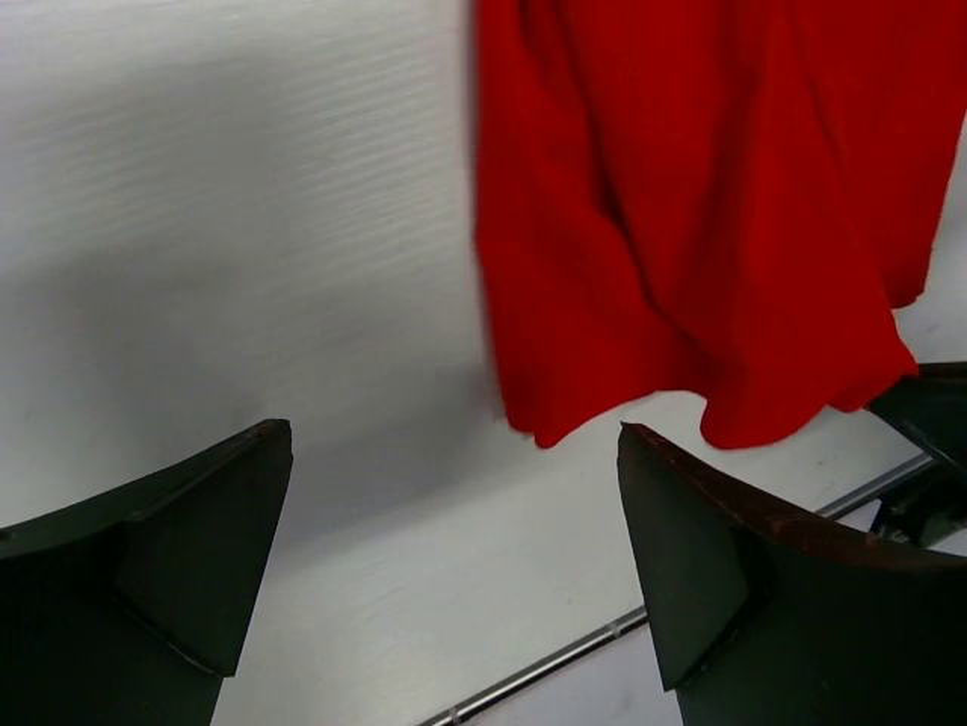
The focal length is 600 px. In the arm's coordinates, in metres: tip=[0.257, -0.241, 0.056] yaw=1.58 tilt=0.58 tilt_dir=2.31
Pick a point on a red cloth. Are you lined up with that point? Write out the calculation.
Red cloth: pixel (713, 177)
Spot straight below the gripper: (395, 362)
Error right in the image: about 0.098 m
Error up in the image: about 0.050 m
Image right, in the arm's axes = (cos(yaw), sin(yaw)) = (cos(1.58), sin(1.58)) = (-0.009, 1.000)
Image up, in the arm's axes = (-sin(yaw), cos(yaw)) = (-1.000, -0.009)
Move = error right * image right + error up * image up = 0.098 * (-0.009, 1.000) + 0.050 * (-1.000, -0.009) = (-0.051, 0.098) m
Target = tip + move = (0.257, -0.241) + (-0.051, 0.098) = (0.206, -0.143) m
Distance to move = sqrt((-0.051)^2 + 0.098^2) = 0.110 m
Lined up (within 0.02 m)? 0.110 >= 0.02, so no
